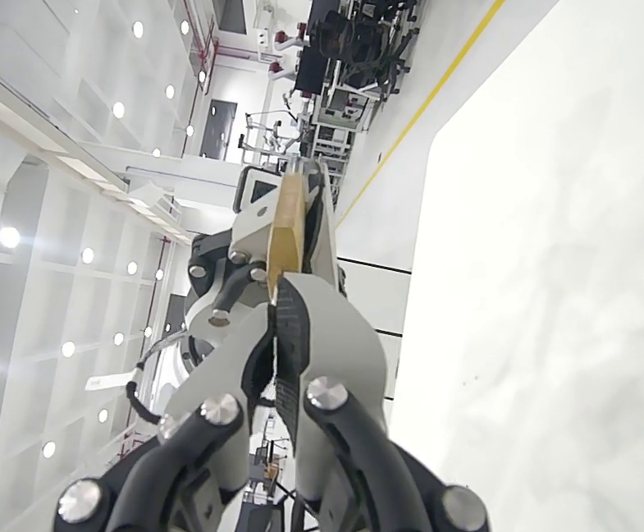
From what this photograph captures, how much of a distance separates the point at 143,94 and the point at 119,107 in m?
0.76

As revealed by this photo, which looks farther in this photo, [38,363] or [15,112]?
[38,363]

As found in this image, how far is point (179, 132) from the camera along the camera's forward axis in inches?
267.13

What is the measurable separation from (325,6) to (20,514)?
7355 mm

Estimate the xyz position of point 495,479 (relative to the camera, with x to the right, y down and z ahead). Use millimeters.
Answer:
(148, 177, 332)

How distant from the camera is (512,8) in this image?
7.224 ft

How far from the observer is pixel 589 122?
31.1cm

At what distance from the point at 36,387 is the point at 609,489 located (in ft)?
19.66

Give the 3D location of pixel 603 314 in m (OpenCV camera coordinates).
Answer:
(0.176, 0.030, 0.264)

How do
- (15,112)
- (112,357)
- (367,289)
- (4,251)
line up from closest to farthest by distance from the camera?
(367,289) → (15,112) → (4,251) → (112,357)

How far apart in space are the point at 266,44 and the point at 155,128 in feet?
7.77

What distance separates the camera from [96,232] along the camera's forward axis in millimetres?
5462

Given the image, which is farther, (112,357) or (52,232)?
(112,357)

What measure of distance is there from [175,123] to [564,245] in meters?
7.39

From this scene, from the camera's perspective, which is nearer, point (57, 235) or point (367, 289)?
point (367, 289)

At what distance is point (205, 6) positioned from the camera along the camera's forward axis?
22.560 feet

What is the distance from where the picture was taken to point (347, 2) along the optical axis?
453.5 centimetres

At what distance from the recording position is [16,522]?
4200mm

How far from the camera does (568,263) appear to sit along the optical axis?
0.30 m

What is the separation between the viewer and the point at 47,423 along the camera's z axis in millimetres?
4674

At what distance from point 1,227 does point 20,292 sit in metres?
0.78

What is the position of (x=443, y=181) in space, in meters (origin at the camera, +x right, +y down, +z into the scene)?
(0.166, -0.114, 0.567)

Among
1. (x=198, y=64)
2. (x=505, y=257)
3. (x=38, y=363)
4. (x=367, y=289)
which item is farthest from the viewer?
(x=198, y=64)
